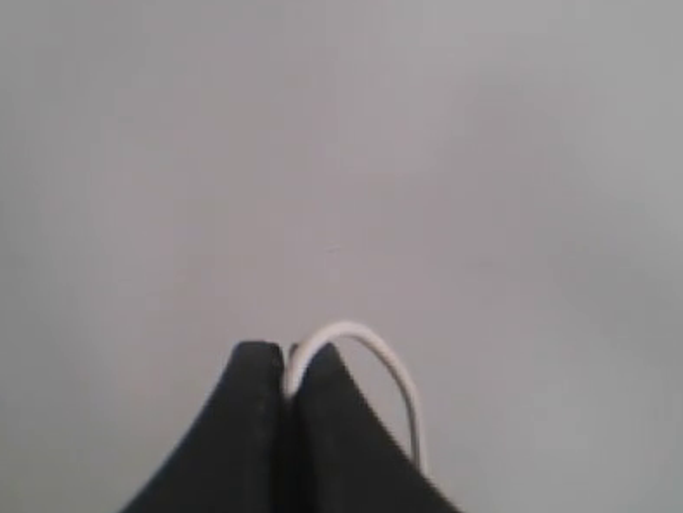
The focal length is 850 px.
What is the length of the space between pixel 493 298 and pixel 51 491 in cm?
51.3

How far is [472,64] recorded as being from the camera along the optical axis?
0.519 m

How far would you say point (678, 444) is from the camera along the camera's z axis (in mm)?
537

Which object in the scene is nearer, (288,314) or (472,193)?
(472,193)

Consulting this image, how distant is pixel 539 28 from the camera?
0.495 metres

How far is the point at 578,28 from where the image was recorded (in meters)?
0.486

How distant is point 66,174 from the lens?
2.315 feet

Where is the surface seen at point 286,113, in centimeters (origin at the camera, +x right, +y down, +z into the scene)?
(-3.8, -10.0, 58.9)

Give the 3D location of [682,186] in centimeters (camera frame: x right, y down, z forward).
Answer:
(18.7, -4.0, 48.7)

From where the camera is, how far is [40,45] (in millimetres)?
675

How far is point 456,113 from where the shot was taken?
0.533 meters

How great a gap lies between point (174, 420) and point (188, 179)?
21.6 cm

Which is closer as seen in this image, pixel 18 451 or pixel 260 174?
pixel 260 174

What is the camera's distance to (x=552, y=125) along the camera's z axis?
0.509 metres

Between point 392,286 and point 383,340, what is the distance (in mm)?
42

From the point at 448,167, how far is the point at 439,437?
0.195m

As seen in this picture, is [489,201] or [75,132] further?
[75,132]

